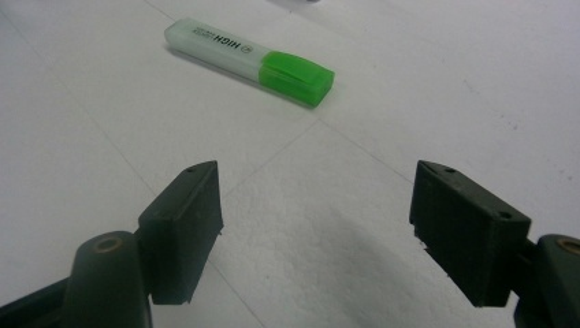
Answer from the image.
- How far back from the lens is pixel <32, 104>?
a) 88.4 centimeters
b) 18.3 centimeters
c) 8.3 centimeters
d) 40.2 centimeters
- b
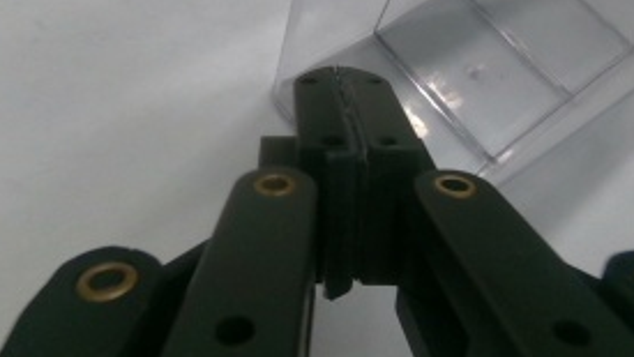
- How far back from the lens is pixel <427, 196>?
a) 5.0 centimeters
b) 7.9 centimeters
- b
